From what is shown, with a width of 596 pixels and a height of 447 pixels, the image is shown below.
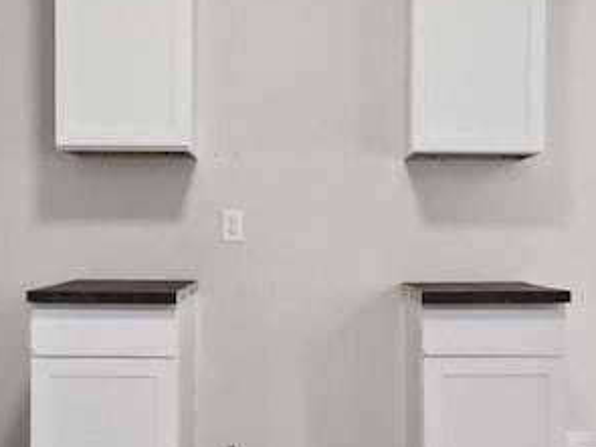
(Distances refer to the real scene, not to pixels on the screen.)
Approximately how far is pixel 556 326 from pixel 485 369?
0.79 feet

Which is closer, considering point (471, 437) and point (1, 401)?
point (471, 437)

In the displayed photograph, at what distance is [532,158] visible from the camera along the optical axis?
3.47 metres

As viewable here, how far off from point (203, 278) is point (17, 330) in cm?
67

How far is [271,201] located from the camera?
3.47 meters

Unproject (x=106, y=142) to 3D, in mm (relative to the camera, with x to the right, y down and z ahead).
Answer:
(-619, -261, 3165)

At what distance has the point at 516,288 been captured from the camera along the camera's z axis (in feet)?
10.0

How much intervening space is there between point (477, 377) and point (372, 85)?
3.63 feet

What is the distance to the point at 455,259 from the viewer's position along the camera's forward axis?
3.47 metres

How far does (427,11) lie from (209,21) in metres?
0.78

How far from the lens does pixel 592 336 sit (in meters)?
3.50

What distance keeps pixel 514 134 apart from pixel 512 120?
5 cm

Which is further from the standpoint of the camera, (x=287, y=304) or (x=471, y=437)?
(x=287, y=304)

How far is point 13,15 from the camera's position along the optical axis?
3434 millimetres

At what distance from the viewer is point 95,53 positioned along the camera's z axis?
124 inches

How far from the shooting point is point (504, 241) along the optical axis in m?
3.48

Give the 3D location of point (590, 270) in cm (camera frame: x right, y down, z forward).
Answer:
(103, 16, 349)

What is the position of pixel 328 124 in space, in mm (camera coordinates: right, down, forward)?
(107, -350, 3465)

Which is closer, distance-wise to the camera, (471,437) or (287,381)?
(471,437)

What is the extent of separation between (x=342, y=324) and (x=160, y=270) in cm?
67

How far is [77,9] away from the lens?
3140 mm
